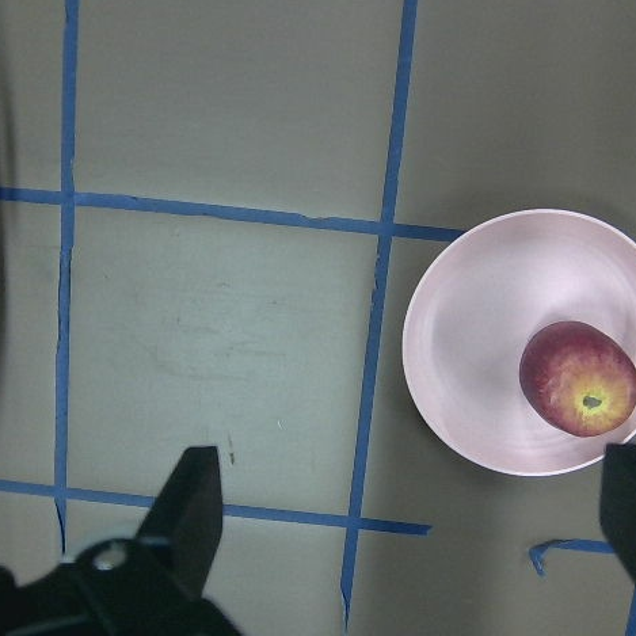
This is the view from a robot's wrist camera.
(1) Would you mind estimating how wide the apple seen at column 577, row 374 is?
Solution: 8.2 cm
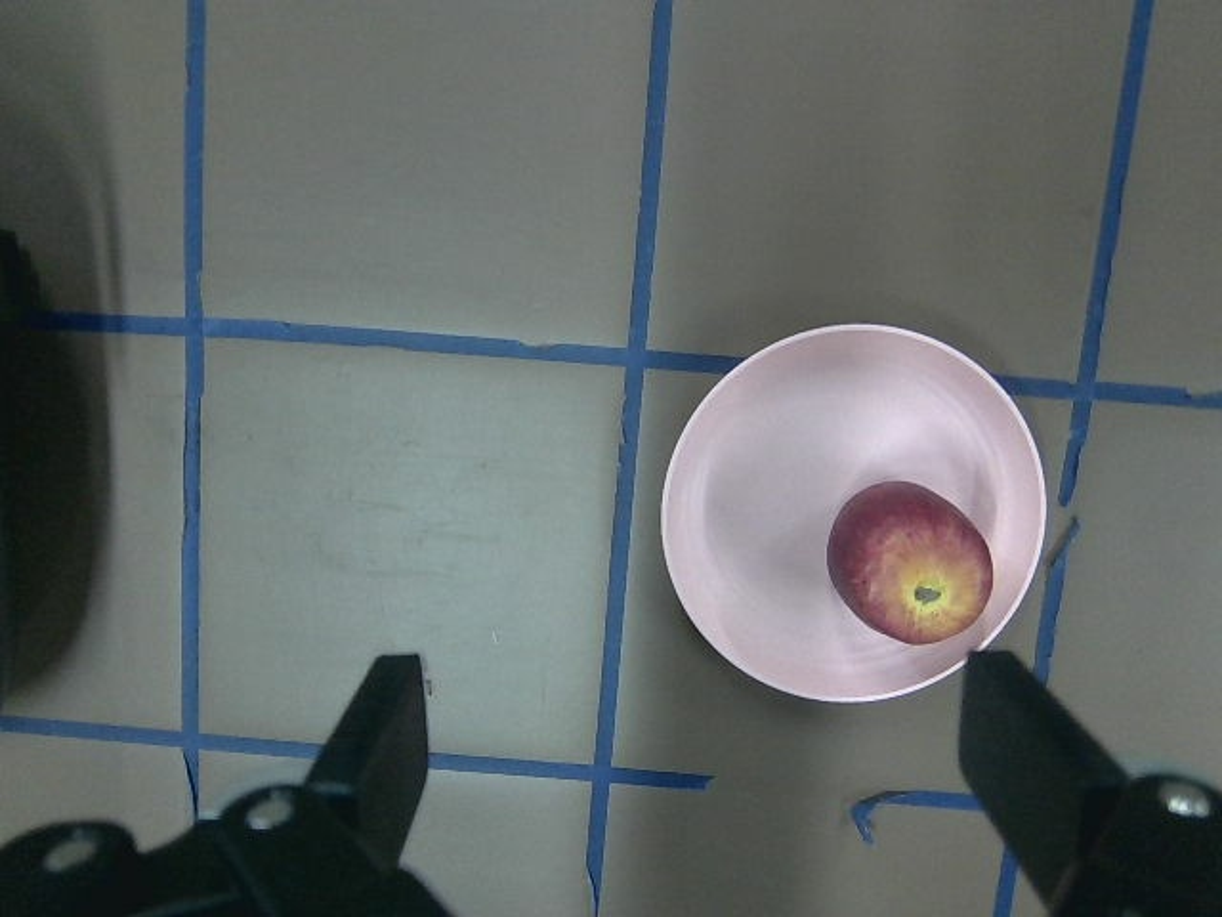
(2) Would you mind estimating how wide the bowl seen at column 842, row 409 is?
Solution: 17.9 cm
